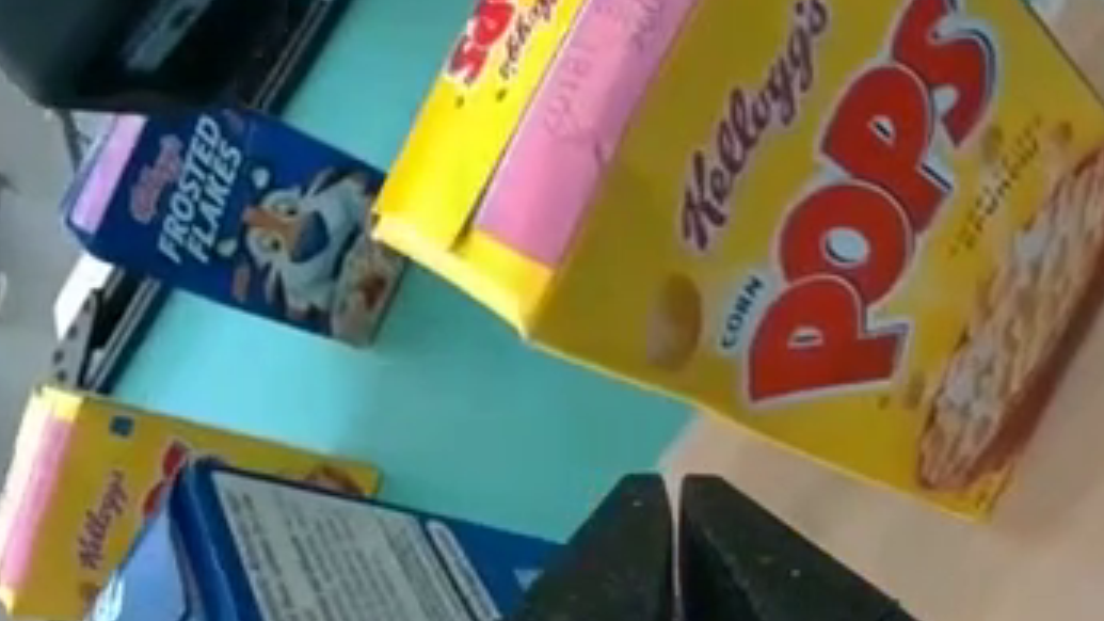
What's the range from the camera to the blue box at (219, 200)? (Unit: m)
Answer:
Roughly 0.382 meters from the viewpoint.
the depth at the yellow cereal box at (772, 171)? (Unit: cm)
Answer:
Its depth is about 12.5 centimeters.
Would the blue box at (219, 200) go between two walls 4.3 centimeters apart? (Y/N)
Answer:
N
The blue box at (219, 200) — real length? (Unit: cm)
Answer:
About 12.4 centimeters.
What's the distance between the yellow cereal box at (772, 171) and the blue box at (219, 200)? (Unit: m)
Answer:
Best guess: 0.303 meters.
